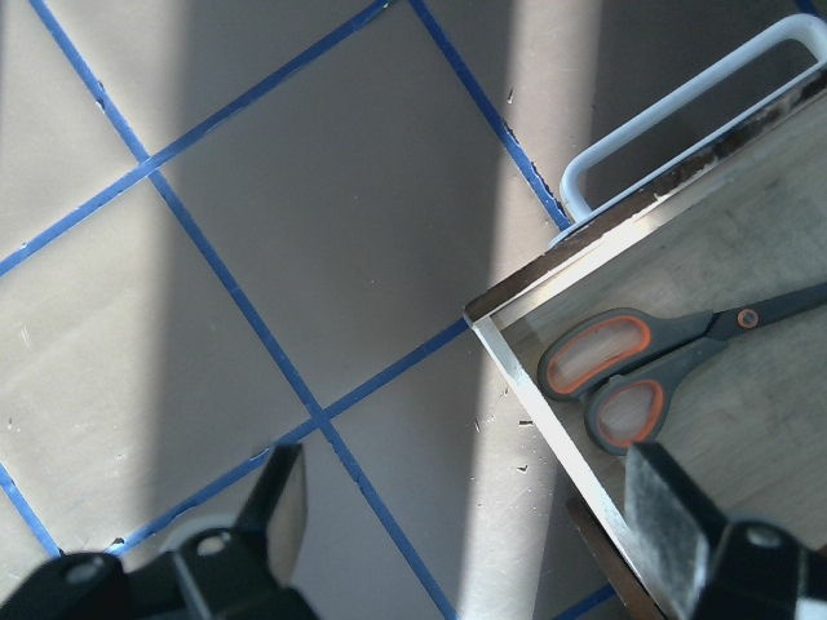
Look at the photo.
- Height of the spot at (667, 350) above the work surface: 0.122m
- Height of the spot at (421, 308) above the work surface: 0.000m
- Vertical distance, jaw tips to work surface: 0.301m
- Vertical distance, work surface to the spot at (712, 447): 0.122m
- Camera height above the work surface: 0.459m
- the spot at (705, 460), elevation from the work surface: 0.122m
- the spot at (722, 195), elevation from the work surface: 0.110m
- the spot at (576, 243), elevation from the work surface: 0.171m
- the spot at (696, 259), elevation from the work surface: 0.112m
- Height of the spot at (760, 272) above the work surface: 0.115m
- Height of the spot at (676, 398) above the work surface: 0.119m
